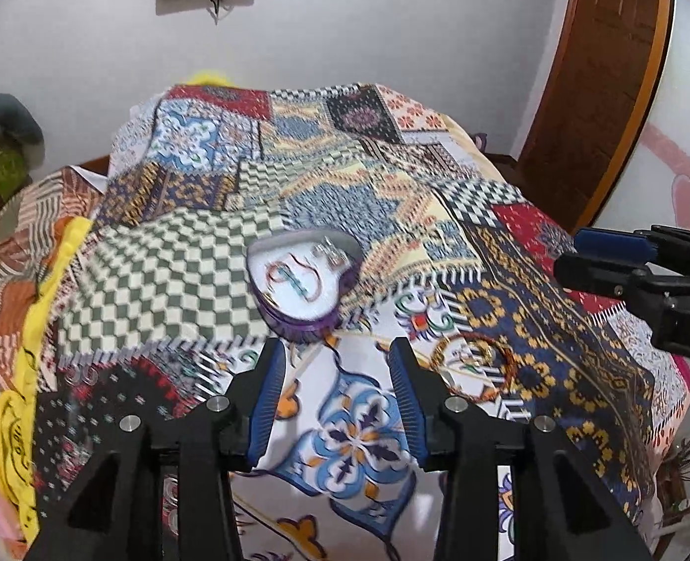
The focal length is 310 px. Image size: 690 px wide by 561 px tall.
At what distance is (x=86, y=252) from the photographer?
0.301m

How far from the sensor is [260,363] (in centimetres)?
10.1

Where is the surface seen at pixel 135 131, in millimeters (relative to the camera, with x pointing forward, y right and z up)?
(409, -382, 268)

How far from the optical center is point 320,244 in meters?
0.269

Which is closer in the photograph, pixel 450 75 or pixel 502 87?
pixel 450 75

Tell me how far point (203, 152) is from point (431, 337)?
45.2cm

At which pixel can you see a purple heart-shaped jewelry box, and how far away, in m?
[306,282], 0.245 m

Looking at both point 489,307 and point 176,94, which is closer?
point 489,307

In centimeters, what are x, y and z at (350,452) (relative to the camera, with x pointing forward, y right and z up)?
(15.6, 0.3, -9.9)

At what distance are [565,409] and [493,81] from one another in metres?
2.007

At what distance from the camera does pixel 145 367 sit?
0.643ft

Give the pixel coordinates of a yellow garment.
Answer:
(21,421)

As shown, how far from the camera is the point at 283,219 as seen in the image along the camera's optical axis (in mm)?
314

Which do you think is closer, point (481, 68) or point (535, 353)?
point (535, 353)

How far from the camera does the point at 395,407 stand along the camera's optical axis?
0.168 m

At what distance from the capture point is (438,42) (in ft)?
3.874

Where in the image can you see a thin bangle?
(474, 367)

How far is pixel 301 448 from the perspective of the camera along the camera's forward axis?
0.564 ft

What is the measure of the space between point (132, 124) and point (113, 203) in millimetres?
180

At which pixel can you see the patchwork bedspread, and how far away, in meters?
[219, 248], 0.283 meters

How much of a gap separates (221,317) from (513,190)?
0.444 m
